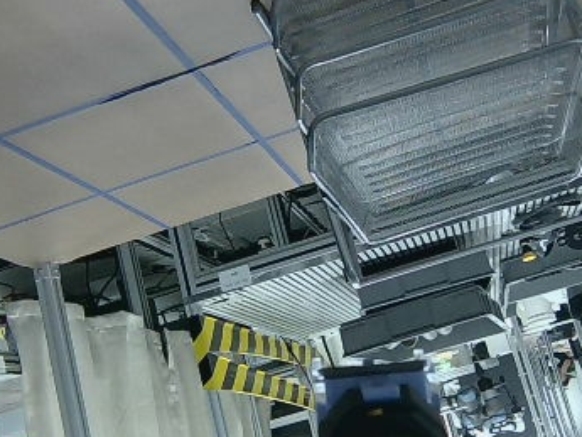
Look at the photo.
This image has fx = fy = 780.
The camera sees the spot at (459, 282) at a depth of 1966 millimetres.
From where the picture was taken, the spot at (383, 31) is about 770 millimetres away.
Between the spot at (147, 113) and the spot at (56, 215), the greater distance from the camera belongs to the spot at (56, 215).
When the spot at (2, 255) and the spot at (90, 159) are compared by distance to the camera, the closer is the spot at (90, 159).
